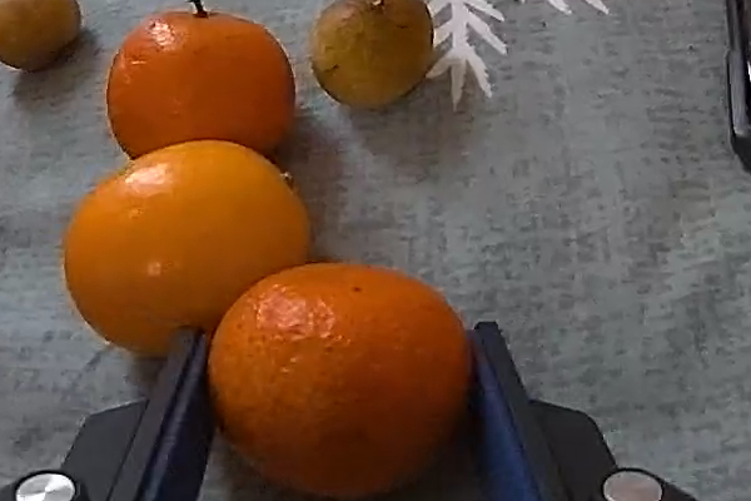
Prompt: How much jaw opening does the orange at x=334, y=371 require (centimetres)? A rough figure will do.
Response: roughly 4 cm

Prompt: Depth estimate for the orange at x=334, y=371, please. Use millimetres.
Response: roughly 99 mm

